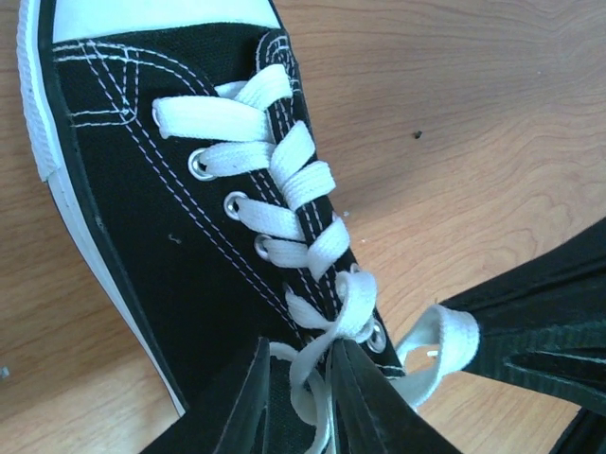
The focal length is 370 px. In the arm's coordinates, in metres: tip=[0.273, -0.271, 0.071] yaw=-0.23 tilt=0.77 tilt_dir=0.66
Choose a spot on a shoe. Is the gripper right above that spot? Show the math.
Shoe: pixel (167, 115)
Where the gripper would land: (292, 358)
Error right in the image: about -0.034 m
Error up in the image: about 0.064 m
Image right, in the arm's axes = (cos(yaw), sin(yaw)) = (cos(-0.23), sin(-0.23)) = (0.974, -0.228)
Image up, in the arm's axes = (-sin(yaw), cos(yaw)) = (0.228, 0.974)
Move = error right * image right + error up * image up = -0.034 * (0.974, -0.228) + 0.064 * (0.228, 0.974) = (-0.019, 0.070) m
Target = tip + move = (0.273, -0.271) + (-0.019, 0.070) = (0.254, -0.201) m
Distance to move = sqrt((-0.019)^2 + 0.070^2) = 0.073 m
Lined up (within 0.02 m)? 0.073 >= 0.02, so no
